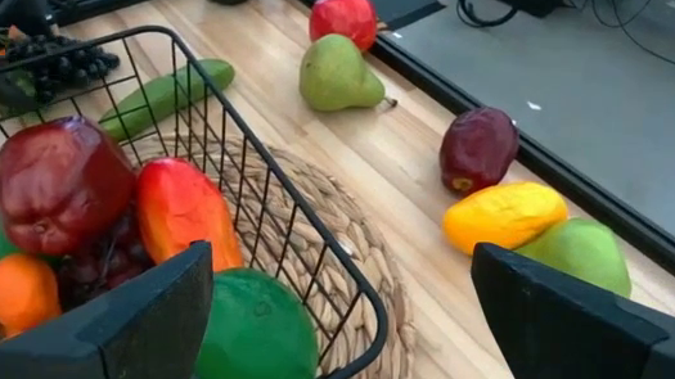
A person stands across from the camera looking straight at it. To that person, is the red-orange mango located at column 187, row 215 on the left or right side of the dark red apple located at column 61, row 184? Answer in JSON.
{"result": "left"}
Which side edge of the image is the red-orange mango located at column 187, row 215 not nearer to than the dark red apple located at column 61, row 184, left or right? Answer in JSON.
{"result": "left"}
